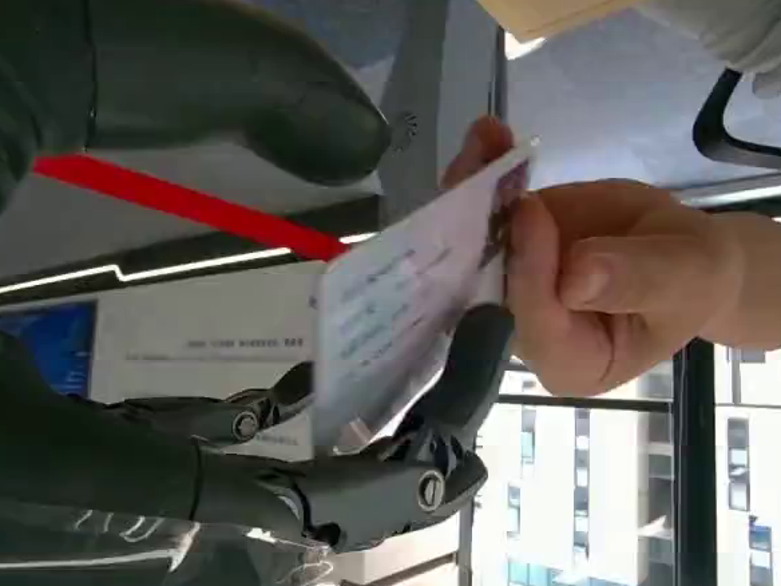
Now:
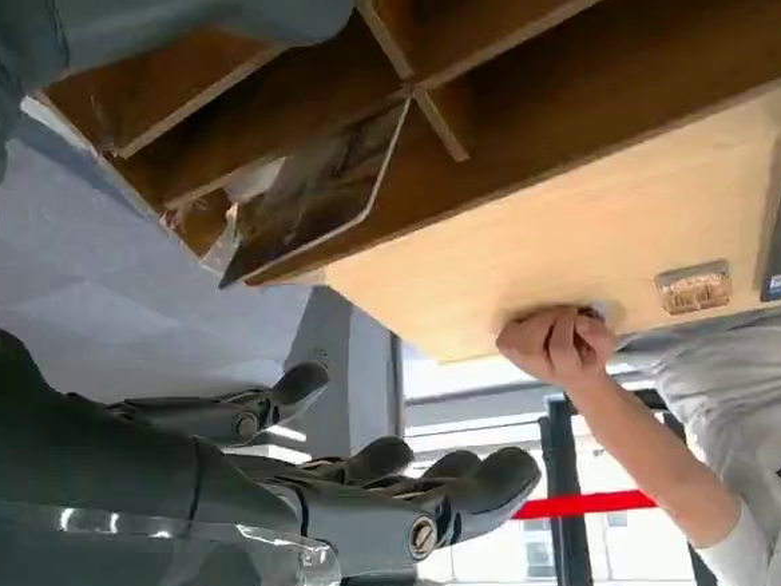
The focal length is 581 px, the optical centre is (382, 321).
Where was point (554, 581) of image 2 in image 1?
[670, 400]
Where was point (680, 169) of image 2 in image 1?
out of view
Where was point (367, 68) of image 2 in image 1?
out of view
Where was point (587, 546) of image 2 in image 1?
[714, 370]
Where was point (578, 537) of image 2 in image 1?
[704, 360]
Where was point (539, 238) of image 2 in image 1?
out of view
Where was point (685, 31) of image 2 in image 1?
out of view
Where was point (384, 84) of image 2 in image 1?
out of view
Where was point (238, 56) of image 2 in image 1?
out of view
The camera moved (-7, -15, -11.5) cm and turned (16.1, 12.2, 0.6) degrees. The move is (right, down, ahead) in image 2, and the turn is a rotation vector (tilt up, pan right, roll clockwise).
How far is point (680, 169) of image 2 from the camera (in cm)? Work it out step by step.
Match in image 1: out of view, so can't triangulate
Estimated depth: about 36.7 cm
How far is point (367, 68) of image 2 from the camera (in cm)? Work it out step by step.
Match in image 1: out of view, so can't triangulate
Estimated depth: about 15.7 cm
